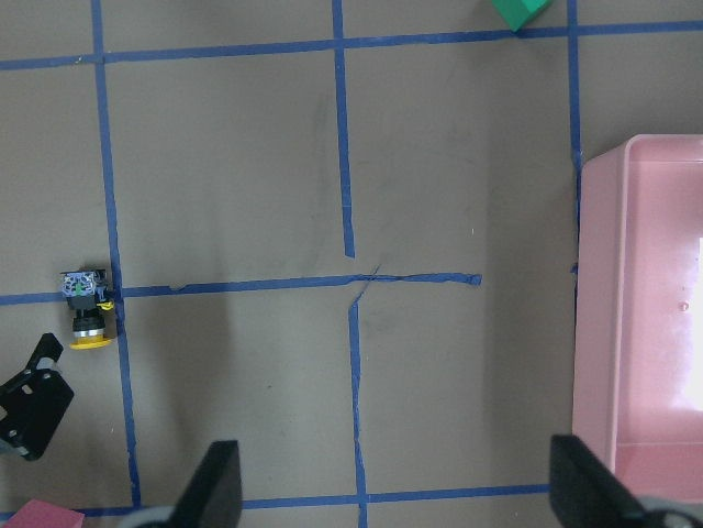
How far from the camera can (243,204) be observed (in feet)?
1.72

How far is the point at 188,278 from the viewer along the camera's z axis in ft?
1.74

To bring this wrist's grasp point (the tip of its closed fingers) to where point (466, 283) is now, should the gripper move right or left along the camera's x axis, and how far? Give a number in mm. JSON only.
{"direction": "right", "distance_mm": 105}

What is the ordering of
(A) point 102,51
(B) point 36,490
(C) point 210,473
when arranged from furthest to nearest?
1. (B) point 36,490
2. (A) point 102,51
3. (C) point 210,473

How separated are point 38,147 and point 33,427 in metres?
0.29

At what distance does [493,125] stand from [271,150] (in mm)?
226

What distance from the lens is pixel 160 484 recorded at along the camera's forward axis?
544mm

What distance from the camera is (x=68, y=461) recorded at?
1.784ft

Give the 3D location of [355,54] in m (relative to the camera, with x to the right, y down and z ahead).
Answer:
(0.002, -0.212, 0.511)

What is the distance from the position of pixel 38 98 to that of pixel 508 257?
1.657 ft

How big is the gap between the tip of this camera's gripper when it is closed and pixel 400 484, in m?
0.42

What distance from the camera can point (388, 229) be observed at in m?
0.52

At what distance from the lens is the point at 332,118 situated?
51.6cm

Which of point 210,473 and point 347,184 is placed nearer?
point 210,473

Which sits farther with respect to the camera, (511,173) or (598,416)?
(511,173)

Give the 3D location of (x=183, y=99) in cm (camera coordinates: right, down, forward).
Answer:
(-17.1, -16.8, 51.5)

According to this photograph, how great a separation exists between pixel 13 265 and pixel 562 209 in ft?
1.87

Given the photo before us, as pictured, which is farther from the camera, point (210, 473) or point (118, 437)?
point (118, 437)

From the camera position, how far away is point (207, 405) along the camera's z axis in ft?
1.77

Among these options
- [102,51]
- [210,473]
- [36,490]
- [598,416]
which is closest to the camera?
[210,473]

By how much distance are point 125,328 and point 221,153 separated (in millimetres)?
208

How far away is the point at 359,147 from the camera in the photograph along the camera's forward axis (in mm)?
518

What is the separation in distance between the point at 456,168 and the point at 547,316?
0.18 metres

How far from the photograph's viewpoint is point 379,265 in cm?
52.7

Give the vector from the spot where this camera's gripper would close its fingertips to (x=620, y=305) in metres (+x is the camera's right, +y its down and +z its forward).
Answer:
(0.213, -0.025, 0.269)

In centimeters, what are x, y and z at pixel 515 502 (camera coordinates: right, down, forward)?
(17.4, 25.2, 54.4)

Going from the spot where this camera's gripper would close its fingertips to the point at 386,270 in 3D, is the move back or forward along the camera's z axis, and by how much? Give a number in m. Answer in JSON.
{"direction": "forward", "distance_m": 0.367}
